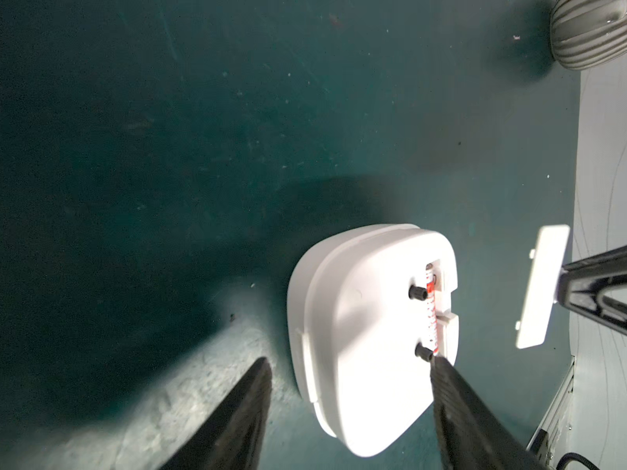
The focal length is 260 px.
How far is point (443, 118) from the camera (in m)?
0.196
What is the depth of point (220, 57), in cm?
9.7
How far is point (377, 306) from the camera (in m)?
0.105
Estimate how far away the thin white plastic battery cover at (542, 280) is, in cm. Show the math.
Physical span ≈ 6.2 cm
Edges: (529, 347), (553, 225)
Span in the image = √((553 - 529)² + (347 - 225)²) = 124 px
Depth = focal length · physical span / span in the image = 260 · 6.2 / 124 = 13.0 cm
